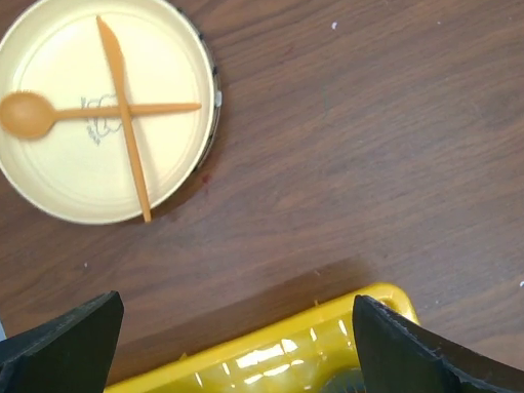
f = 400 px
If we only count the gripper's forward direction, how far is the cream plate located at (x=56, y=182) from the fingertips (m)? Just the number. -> 0.196
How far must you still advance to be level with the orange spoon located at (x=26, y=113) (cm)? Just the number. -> 23.4
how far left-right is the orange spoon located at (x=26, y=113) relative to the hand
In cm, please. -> left: 19.5
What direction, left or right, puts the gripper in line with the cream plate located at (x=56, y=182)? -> left
